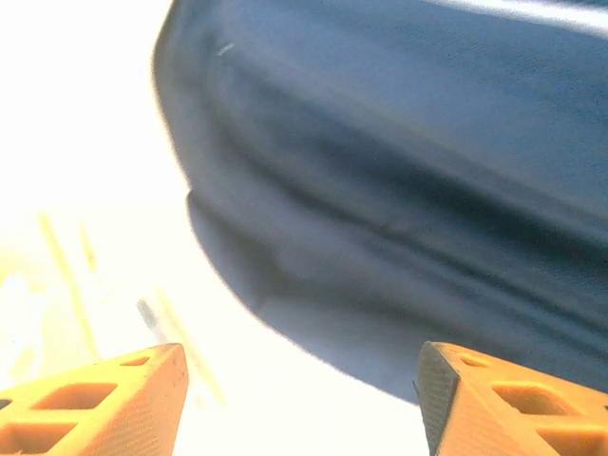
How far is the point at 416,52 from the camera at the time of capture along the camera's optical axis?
127 millimetres

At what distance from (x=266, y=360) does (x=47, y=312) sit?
0.603 feet

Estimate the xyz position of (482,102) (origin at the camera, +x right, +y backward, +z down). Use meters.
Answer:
(0.058, -0.119, -0.040)

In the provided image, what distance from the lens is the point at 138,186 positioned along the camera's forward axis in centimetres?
26.0

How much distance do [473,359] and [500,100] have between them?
8.1 centimetres

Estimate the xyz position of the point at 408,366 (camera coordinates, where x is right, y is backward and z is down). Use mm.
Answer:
(48, -167, 63)

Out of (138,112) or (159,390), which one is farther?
(138,112)

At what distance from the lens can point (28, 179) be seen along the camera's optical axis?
0.306m

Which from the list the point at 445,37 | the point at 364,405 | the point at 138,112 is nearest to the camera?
the point at 445,37

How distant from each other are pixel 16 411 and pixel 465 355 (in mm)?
86

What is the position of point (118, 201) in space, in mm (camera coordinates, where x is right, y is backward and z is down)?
(-131, -266, -17)

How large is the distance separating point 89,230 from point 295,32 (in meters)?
0.216

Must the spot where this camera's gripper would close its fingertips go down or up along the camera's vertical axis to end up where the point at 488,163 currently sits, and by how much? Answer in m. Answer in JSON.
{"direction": "up", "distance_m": 0.054}

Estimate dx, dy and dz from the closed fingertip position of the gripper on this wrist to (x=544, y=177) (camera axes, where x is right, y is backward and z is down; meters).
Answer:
(0.074, -0.020, -0.049)

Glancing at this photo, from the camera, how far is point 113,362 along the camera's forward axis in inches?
3.12

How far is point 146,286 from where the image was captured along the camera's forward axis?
246mm

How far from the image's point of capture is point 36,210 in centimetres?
29.7

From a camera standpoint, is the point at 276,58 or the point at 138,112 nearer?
the point at 276,58

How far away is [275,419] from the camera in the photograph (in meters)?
0.201

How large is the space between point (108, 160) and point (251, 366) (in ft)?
0.600

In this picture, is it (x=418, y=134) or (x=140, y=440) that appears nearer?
(x=140, y=440)

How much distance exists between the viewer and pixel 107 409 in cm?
6.2

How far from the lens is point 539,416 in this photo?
0.060 m

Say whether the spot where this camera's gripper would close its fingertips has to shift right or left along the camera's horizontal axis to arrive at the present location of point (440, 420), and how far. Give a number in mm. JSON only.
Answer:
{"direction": "right", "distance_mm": 29}

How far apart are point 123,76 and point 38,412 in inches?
10.94

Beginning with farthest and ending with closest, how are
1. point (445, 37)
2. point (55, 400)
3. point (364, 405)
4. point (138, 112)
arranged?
point (138, 112), point (364, 405), point (445, 37), point (55, 400)

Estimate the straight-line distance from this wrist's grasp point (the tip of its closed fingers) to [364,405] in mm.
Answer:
111
